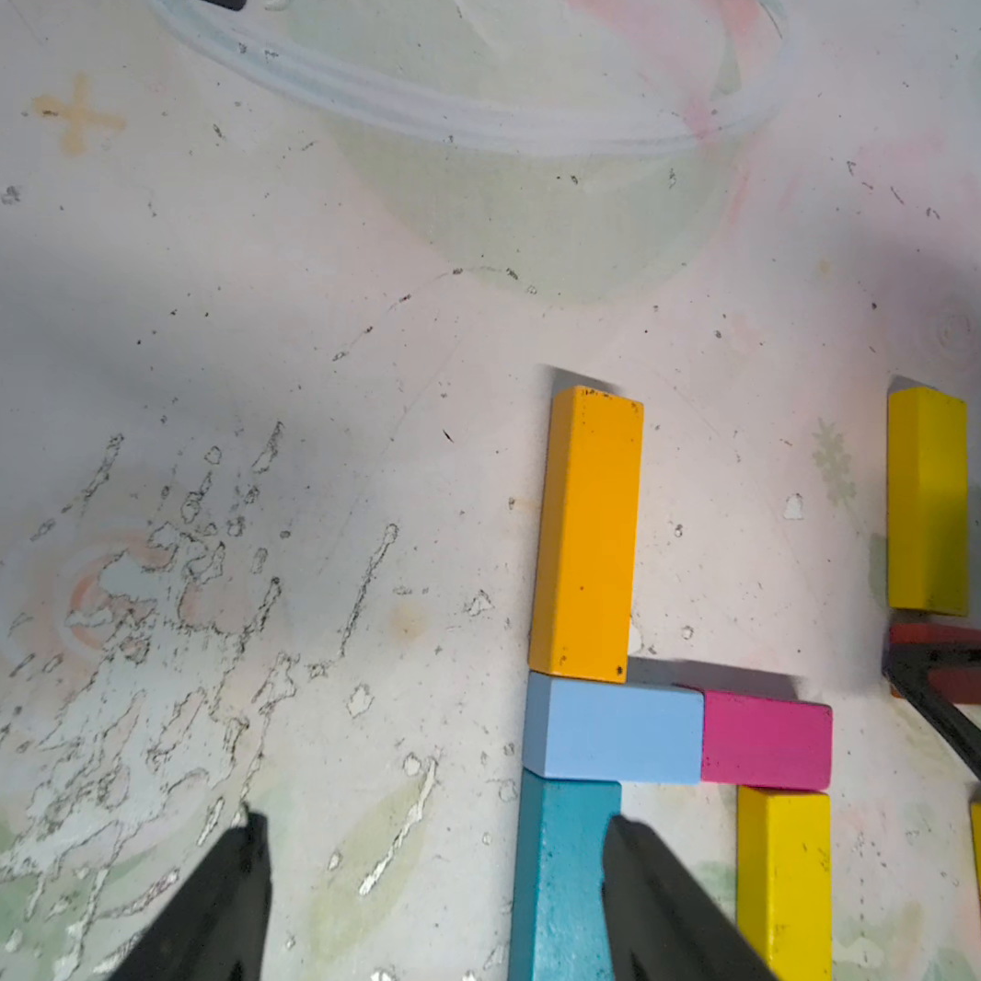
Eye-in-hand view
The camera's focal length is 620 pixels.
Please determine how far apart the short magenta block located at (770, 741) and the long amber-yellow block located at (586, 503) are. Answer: 10.6cm.
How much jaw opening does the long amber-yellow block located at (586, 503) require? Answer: 3.2cm.
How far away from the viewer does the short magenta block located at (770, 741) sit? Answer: 21.8cm.
